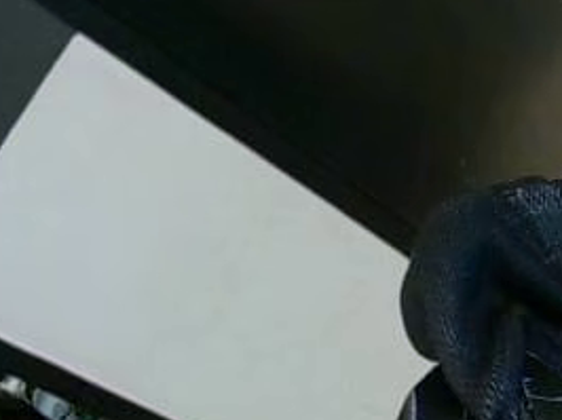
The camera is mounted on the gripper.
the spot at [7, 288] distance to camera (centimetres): 98.0
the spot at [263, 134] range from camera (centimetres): 106.9
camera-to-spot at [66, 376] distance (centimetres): 100.5
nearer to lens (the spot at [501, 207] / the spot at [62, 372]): spot at [501, 207]
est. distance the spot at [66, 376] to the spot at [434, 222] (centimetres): 95.7
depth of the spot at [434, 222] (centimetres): 10.4
